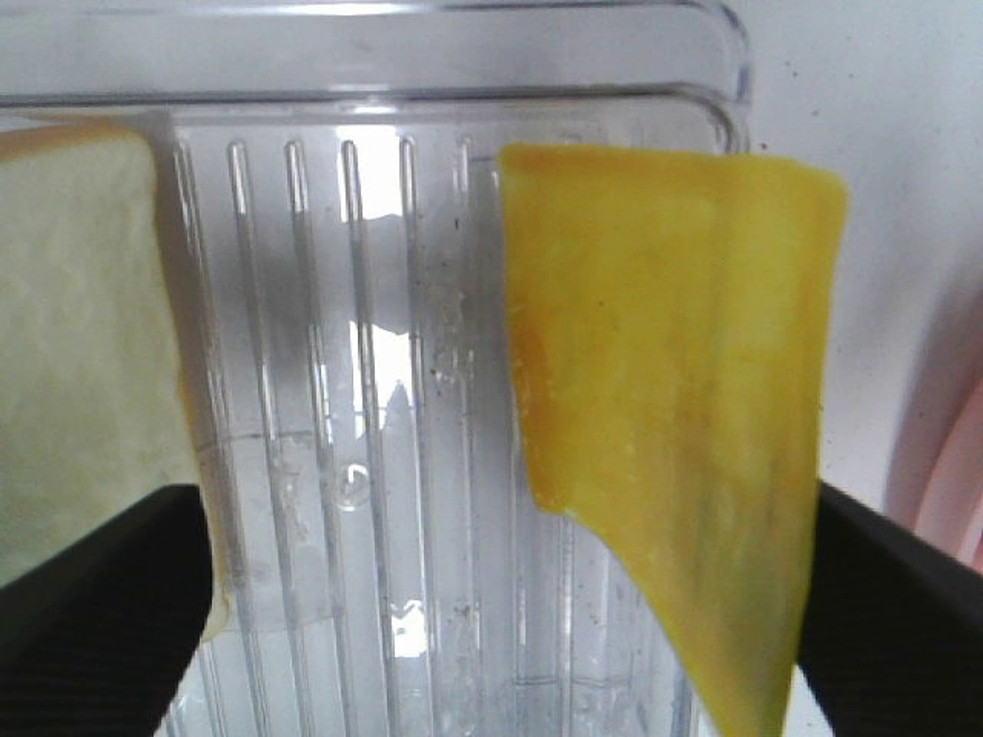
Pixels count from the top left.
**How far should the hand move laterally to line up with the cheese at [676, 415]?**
right by 2.8 cm

